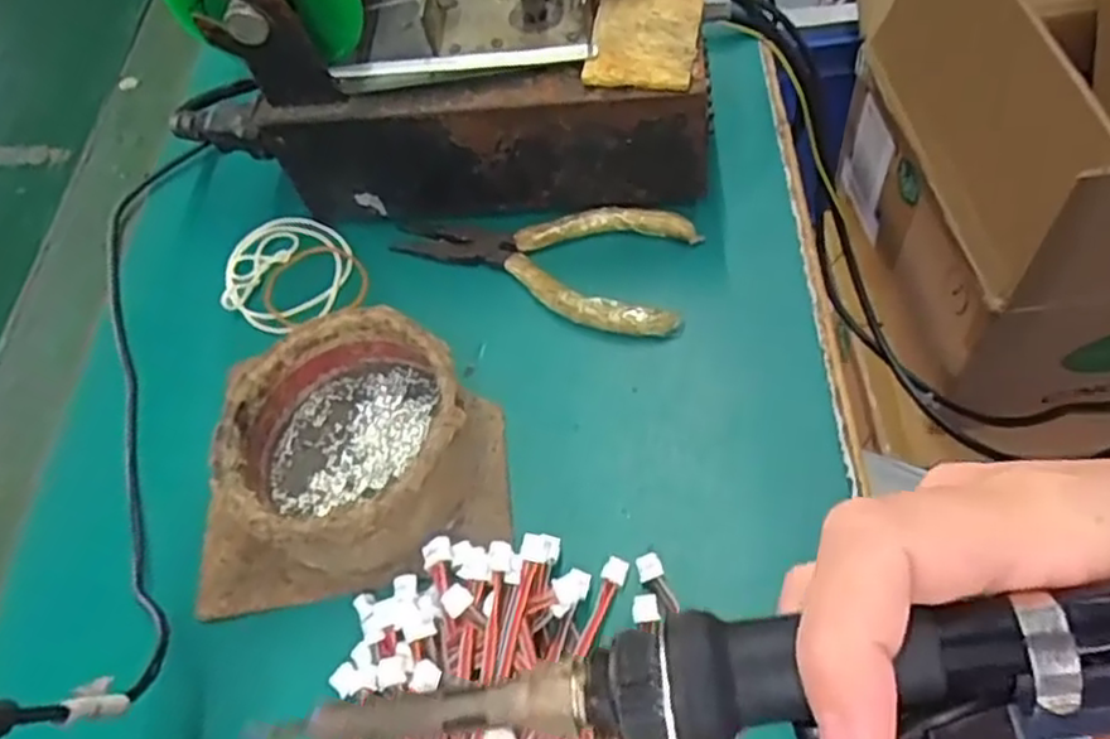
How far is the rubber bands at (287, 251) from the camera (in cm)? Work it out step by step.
Edge pixels: (223, 282), (368, 281)
Actual size across the view: about 6.4 cm
Size in the image = sqrt((368 - 223)^2 + (282 - 281)^2) = 145 px
Focal length: about 850 px
Distance from the camera = focal length * actual size / size in the image = 850 * 6.4 / 145 = 37.5 cm
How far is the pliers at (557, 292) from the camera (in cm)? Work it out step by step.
Edge pixels: (391, 249), (701, 237)
Actual size across the view: about 13.3 cm
Size in the image = sqrt((701 - 391)^2 + (249 - 237)^2) = 310 px
Distance from the camera = focal length * actual size / size in the image = 850 * 13.3 / 310 = 36.5 cm
